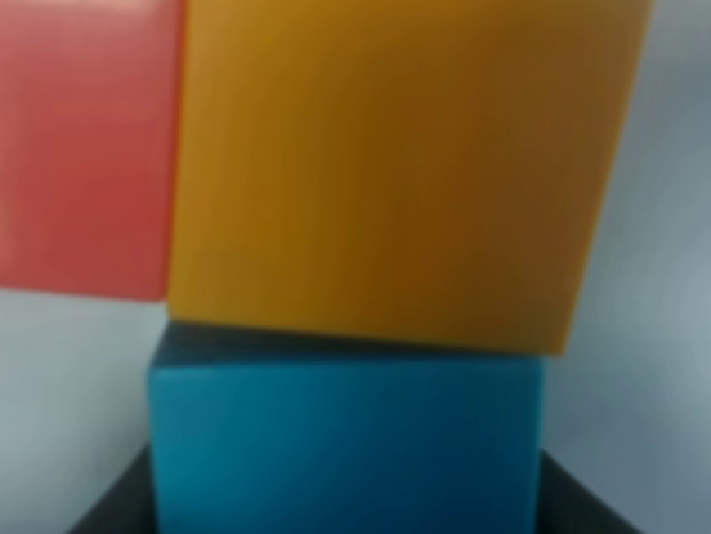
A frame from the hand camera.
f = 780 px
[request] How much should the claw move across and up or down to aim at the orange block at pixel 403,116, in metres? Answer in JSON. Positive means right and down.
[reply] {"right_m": 0.008, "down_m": -0.055}
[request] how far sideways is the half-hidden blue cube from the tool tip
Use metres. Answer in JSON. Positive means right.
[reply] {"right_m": -0.002}
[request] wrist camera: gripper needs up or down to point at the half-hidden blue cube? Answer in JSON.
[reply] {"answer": "up"}
